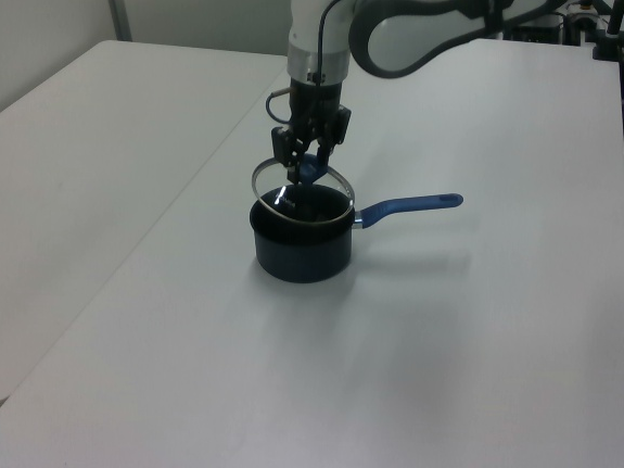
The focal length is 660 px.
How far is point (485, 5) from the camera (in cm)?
75.2
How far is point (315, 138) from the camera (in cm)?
99.3
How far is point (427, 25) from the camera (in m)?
0.759
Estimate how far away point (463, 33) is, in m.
0.769
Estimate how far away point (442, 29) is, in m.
0.763
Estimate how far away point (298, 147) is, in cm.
98.2
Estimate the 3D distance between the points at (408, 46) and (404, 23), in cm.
2.7
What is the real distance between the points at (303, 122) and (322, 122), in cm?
3.9
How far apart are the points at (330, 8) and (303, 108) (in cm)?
15.3
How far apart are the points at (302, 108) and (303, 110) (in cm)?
0.4
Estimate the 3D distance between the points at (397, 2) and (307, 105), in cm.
21.6
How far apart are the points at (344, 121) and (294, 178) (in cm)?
11.7
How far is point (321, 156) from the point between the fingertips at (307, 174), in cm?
3.5
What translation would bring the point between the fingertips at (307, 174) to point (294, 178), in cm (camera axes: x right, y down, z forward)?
-2.1, 0.8, -2.8
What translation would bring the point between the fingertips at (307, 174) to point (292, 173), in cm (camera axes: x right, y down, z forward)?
-2.5, 0.0, -3.8
